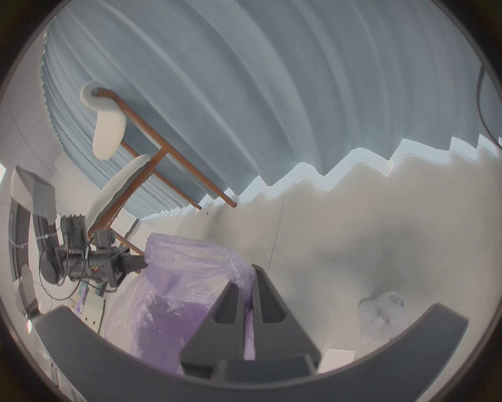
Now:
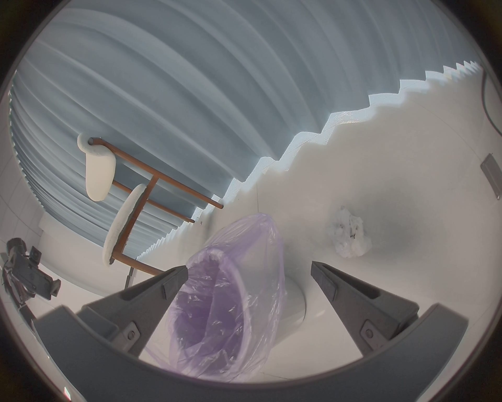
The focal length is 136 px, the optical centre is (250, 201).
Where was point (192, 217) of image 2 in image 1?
[200, 203]
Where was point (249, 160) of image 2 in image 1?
[284, 162]
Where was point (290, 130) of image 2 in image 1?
[350, 141]
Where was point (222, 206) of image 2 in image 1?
[235, 205]
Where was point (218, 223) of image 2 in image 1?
[226, 221]
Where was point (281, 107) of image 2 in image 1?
[349, 107]
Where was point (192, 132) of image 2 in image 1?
[221, 103]
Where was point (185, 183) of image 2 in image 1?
[198, 165]
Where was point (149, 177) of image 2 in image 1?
[158, 148]
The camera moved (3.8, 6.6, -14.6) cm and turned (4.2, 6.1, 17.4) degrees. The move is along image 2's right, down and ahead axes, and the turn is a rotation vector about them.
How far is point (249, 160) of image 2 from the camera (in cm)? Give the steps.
Same point in image 1: (284, 162)
Lens distortion: small
Corrected for the turn = (284, 162) rotated by (-4.2, -6.1, -17.4) degrees = (257, 167)
Parallax in x = 257 - 249 = 8 px, too small to triangulate
Depth ≈ 65.1 cm
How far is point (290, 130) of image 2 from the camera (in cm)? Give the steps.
Same point in image 1: (350, 141)
Lens distortion: too large to triangulate
Depth ≈ 55.3 cm
